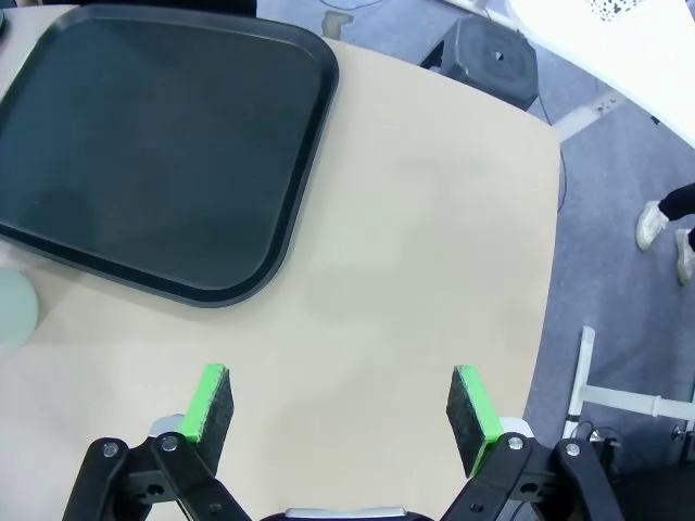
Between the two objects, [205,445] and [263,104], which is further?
[263,104]

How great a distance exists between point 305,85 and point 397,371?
0.864ft

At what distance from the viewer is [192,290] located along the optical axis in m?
0.287

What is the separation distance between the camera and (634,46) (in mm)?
444

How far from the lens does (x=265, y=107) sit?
319mm

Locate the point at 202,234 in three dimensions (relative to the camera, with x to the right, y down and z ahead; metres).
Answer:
(-0.117, -0.028, 0.297)

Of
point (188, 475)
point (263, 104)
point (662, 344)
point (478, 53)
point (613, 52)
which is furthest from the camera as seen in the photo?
point (662, 344)

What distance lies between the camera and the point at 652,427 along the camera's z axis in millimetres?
1302

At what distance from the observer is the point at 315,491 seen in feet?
0.945

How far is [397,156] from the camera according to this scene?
340mm

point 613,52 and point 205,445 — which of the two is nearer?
point 205,445

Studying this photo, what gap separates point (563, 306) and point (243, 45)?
1339mm

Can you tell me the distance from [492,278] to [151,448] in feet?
1.032

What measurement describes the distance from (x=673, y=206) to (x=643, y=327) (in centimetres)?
55.1

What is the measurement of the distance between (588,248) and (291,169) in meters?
1.400

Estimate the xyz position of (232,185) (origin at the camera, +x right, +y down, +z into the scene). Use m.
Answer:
(-0.095, -0.069, 0.306)

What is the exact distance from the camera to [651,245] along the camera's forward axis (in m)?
1.398

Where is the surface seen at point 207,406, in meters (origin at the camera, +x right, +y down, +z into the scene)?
(-0.041, 0.040, 0.104)

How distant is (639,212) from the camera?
1404mm

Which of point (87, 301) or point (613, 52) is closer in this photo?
point (87, 301)

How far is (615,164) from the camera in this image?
1.408 meters

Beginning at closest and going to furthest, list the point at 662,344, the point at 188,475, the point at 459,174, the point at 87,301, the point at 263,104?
the point at 188,475 < the point at 87,301 < the point at 263,104 < the point at 459,174 < the point at 662,344

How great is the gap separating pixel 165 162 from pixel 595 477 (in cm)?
34.2
